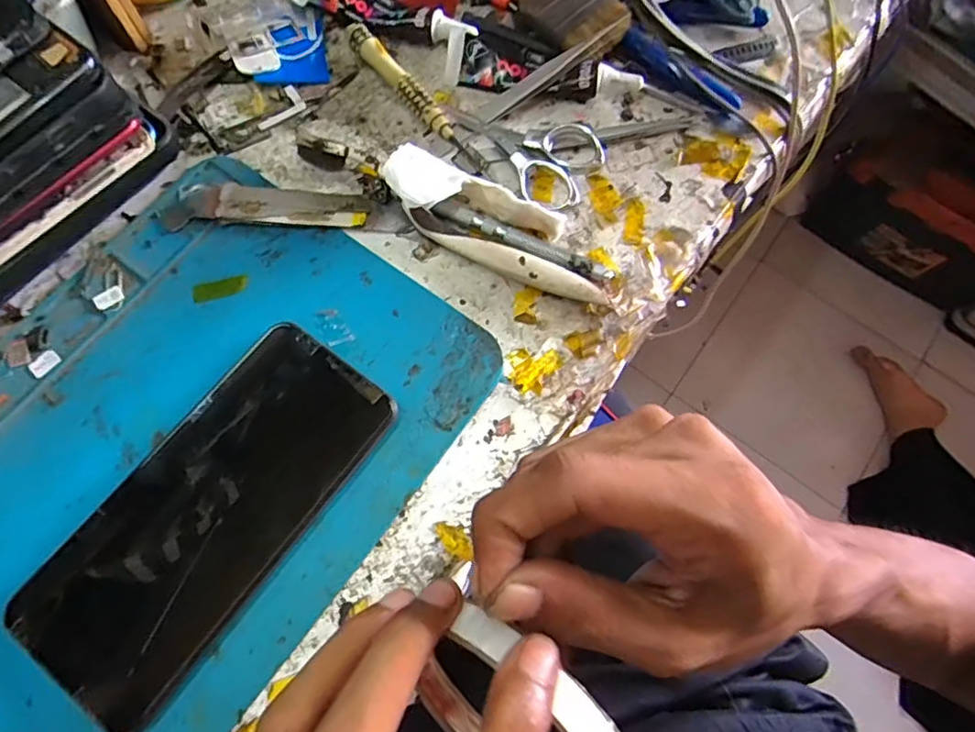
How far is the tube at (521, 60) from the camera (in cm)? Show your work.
Edge pixels: (462, 53), (644, 85)
Actual size: about 10.5 cm
Size in the image = sqrt((644 - 462)^2 + (85 - 53)^2) = 185 px
Focal length: about 550 px
Distance from the camera = focal length * actual size / size in the image = 550 * 10.5 / 185 = 31.2 cm
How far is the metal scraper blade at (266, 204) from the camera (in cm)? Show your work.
Edge pixels: (160, 210), (373, 208)
Actual size: about 10.9 cm
Size in the image = sqrt((373 - 160)^2 + (210 - 208)^2) = 213 px
Distance from the camera = focal length * actual size / size in the image = 550 * 10.9 / 213 = 28.1 cm
